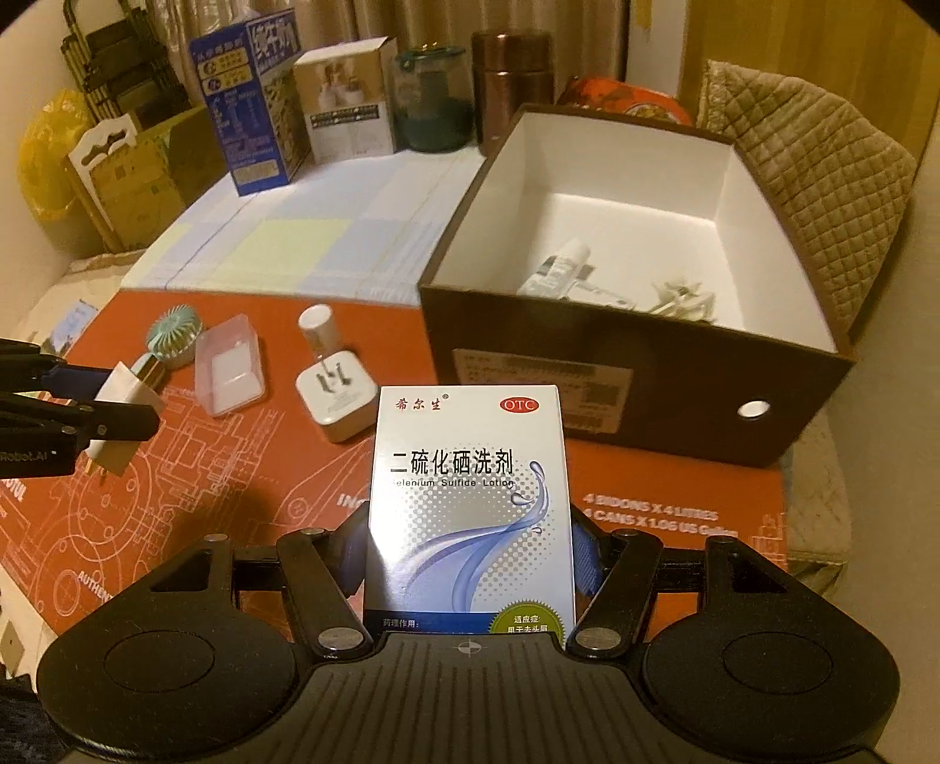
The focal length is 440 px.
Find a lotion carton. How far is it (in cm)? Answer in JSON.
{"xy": [470, 505], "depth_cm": 12.0}
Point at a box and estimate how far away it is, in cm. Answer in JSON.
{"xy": [635, 376], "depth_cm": 22.9}
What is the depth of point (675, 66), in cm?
48.6
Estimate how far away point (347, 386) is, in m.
0.30
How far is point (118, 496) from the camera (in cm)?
28.6
